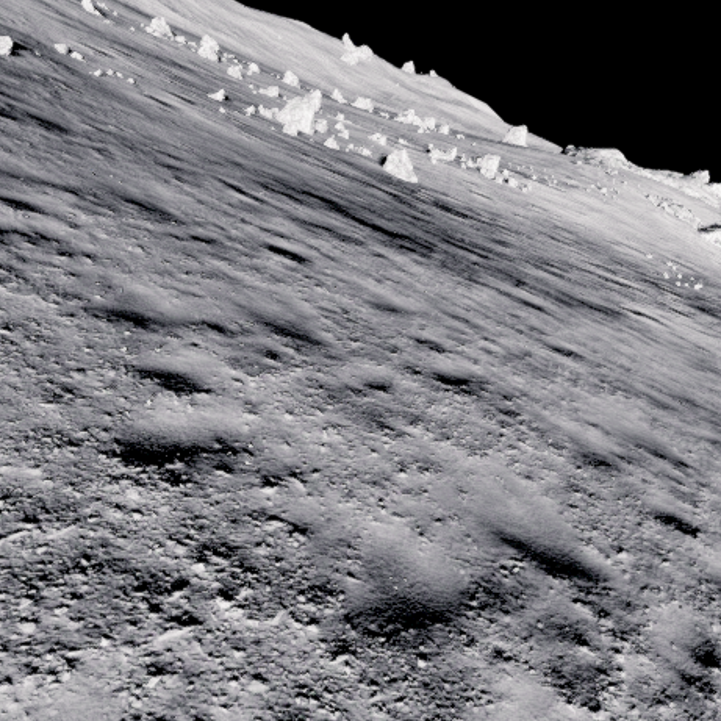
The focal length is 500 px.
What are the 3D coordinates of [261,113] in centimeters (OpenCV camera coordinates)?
(-466, -1204, 2600)

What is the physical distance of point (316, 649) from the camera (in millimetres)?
2937

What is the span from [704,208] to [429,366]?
231 ft

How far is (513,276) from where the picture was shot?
15.0 m

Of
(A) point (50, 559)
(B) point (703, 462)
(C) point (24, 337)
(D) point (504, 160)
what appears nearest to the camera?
(A) point (50, 559)

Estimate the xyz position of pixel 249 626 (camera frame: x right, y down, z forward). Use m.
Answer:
(-0.64, 1.57, 2.95)

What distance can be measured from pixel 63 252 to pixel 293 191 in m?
8.29

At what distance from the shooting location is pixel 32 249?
6155mm

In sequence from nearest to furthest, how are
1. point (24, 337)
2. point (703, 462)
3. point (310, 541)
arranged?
point (310, 541), point (24, 337), point (703, 462)

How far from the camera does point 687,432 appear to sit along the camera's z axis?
8432 millimetres

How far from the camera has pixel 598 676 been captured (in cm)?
333

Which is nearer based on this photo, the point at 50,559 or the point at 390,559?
the point at 50,559

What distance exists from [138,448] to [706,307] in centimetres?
2890

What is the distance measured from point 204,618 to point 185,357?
2895 millimetres

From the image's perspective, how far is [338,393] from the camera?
561 cm

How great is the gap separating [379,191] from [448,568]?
17.4 meters

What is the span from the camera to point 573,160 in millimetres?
59988

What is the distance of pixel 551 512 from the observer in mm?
4917

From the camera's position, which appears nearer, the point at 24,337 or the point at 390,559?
the point at 390,559

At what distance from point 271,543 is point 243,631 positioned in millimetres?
679

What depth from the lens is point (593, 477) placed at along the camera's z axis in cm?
584

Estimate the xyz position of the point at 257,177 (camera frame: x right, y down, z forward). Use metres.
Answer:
(-2.59, -4.71, 13.66)

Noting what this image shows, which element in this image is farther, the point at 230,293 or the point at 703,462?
the point at 703,462
